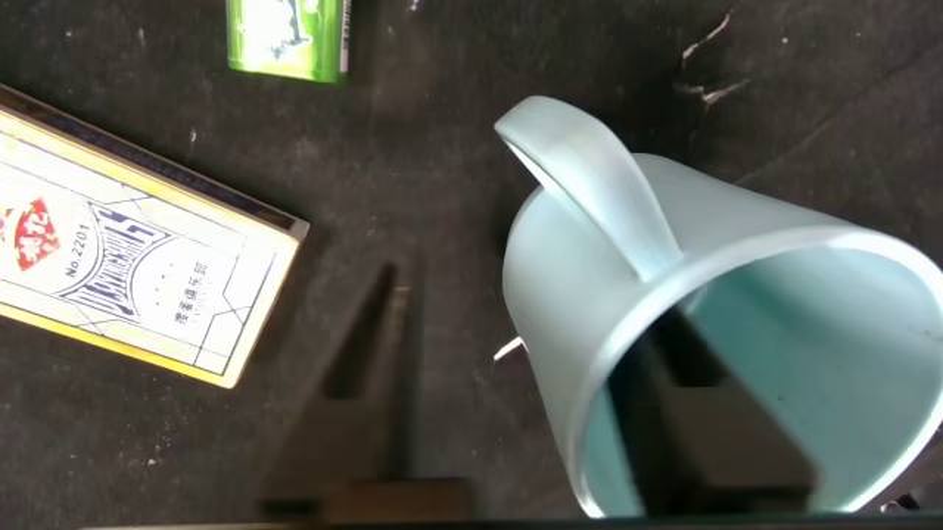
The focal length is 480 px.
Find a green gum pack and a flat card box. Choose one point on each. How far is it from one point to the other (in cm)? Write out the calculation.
Green gum pack: at (291, 37), depth ≈ 12.0 cm
Flat card box: at (118, 243), depth ≈ 13.7 cm
Difference across the image ≈ 7.6 cm
Depth difference = 13.7 − 12.0 = 1.7 cm
Total distance = √(difference across the image² + depth difference²) = √(7.6² + 1.7²) = 7.8 cm
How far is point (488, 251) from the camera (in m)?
0.167
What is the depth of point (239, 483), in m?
0.194
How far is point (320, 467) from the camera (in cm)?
6.8
